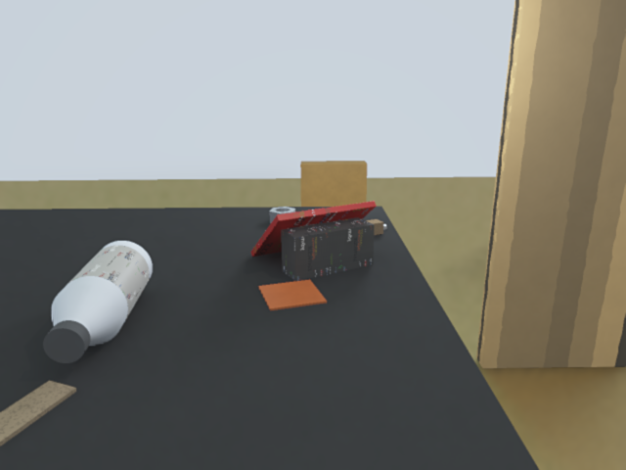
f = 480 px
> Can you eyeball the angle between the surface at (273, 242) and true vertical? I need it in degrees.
Roughly 51°
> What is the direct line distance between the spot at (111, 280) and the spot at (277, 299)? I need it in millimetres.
Roughly 165 mm
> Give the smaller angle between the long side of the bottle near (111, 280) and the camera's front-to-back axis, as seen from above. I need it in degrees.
Roughly 6°
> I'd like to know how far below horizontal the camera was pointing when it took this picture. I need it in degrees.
Roughly 17°
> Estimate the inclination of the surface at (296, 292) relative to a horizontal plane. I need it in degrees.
Roughly 0°
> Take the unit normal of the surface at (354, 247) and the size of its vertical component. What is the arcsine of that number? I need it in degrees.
Roughly 0°
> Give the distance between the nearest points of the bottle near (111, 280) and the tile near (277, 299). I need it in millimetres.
Roughly 118 mm
